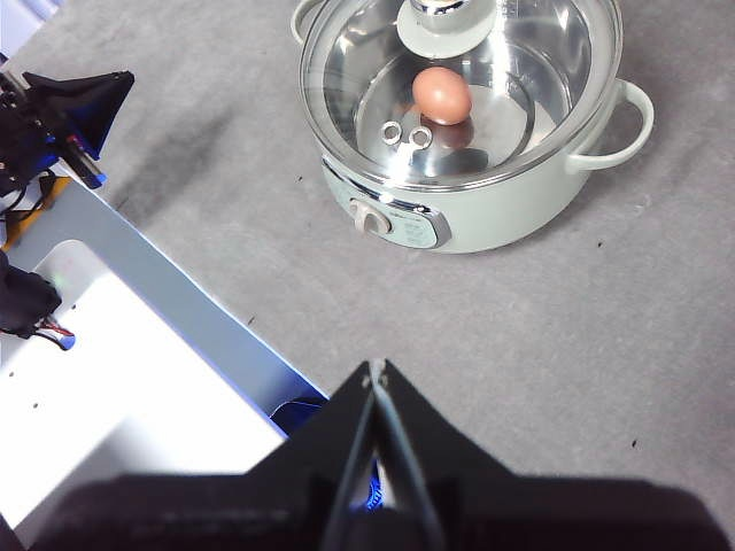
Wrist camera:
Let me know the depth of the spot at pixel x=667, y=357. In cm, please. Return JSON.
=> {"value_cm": 41}
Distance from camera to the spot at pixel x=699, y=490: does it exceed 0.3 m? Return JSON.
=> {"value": true}
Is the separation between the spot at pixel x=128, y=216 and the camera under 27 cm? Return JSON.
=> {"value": false}
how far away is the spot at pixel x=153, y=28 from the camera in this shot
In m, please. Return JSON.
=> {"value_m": 0.66}
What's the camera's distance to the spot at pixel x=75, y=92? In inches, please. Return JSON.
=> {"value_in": 18}
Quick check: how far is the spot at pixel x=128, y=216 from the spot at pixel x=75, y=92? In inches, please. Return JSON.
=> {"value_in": 6}
